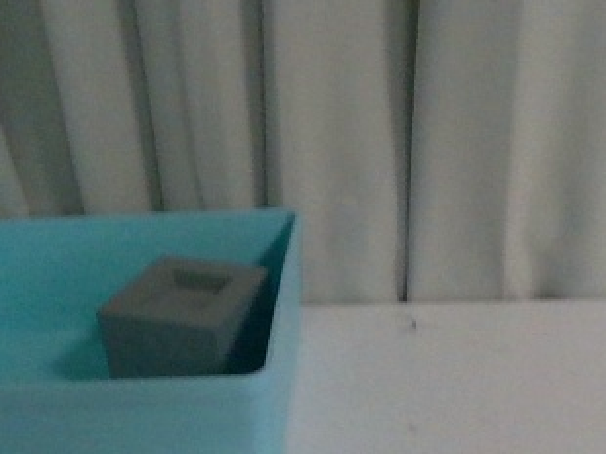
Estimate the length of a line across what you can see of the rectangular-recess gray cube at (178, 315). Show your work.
True size ≈ 9.9 cm
Edges: (98, 318), (249, 314)
Apparent size = √((249 − 98)² + (318 − 314)²) = 151 px
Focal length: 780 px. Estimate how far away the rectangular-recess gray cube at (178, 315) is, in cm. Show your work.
Distance = focal length × true size ÷ apparent size = 780 × 9.9 ÷ 151 = 51.1 cm
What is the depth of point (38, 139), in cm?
61.8
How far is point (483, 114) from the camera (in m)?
0.587
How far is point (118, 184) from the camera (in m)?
0.623
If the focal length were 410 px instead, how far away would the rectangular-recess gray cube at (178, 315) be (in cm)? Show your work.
Distance = focal length × true size ÷ apparent size = 410 × 9.9 ÷ 151 = 26.9 cm
